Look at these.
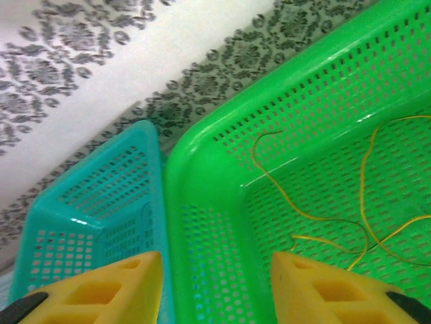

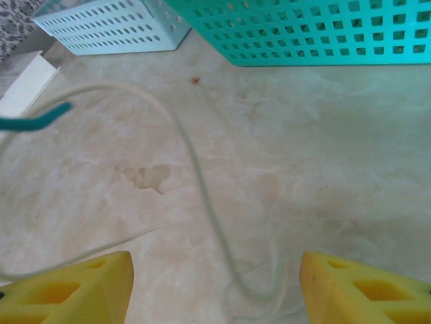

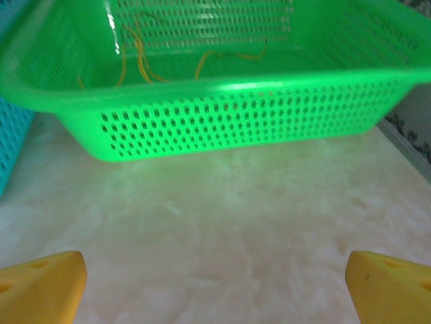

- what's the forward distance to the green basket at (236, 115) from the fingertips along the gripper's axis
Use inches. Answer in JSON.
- {"answer_in": 5.3}
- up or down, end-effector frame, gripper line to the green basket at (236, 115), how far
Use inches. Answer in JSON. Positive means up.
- {"up_in": 0.7}
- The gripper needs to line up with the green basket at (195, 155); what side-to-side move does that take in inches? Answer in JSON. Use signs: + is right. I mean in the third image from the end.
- {"right_in": -0.8}
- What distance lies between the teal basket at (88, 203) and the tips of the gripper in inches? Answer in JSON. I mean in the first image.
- {"answer_in": 14.1}
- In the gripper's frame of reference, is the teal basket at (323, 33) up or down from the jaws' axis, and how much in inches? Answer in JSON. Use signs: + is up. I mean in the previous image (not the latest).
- {"up_in": 2.9}
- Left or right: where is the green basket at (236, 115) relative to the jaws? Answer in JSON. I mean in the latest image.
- {"answer": "right"}
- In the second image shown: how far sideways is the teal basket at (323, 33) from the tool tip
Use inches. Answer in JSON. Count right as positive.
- {"right_in": 2.8}
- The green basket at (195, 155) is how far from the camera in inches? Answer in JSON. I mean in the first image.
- {"answer_in": 10.5}
